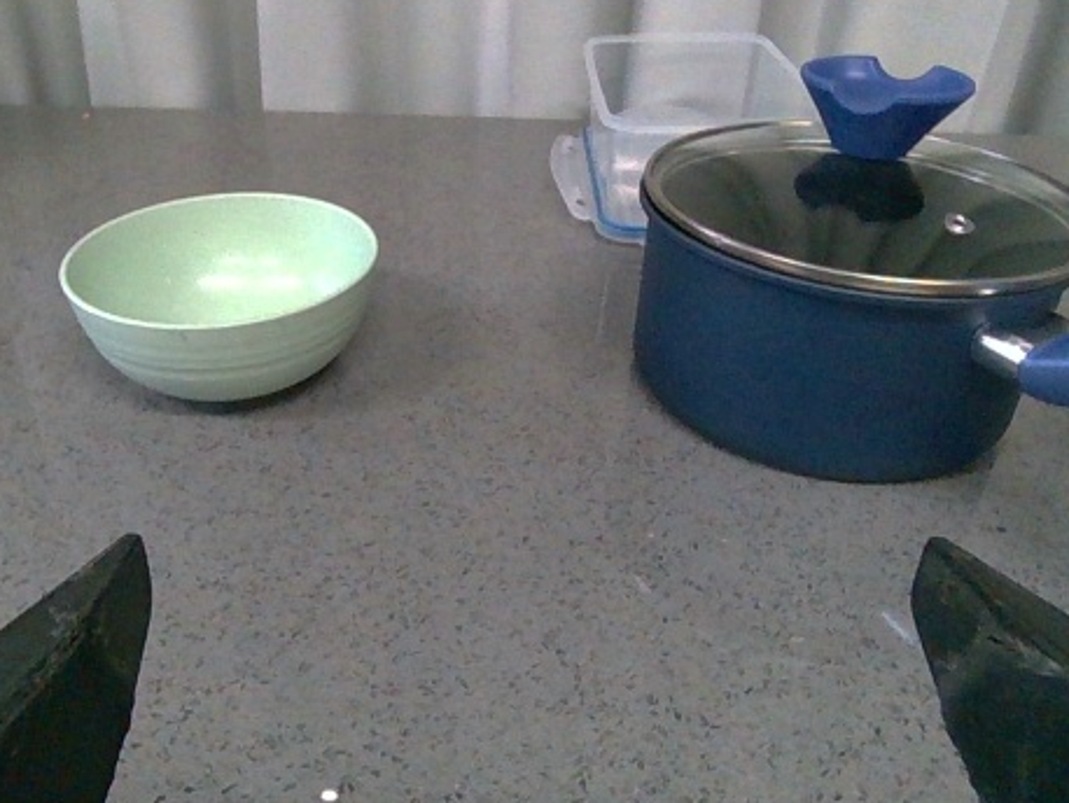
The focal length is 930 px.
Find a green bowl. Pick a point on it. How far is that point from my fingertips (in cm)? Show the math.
Where the fingertips would meet: pixel (510, 560), depth ≈ 10.0 cm
Green bowl: pixel (220, 295), depth ≈ 45.8 cm
Ahead = object depth − fingertip depth = 45.8 − 10.0 = 35.8 cm
Right of the fingertips ≈ -11.5 cm
Down from the fingertips ≈ -5.1 cm
Straight-line distance = √(ahead² + right² + down²) = √(35.8² + (-11.5)² + (-5.1)²) = 37.9 cm
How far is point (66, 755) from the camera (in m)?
0.081
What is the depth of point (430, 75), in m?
0.770
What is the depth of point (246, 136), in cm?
71.5
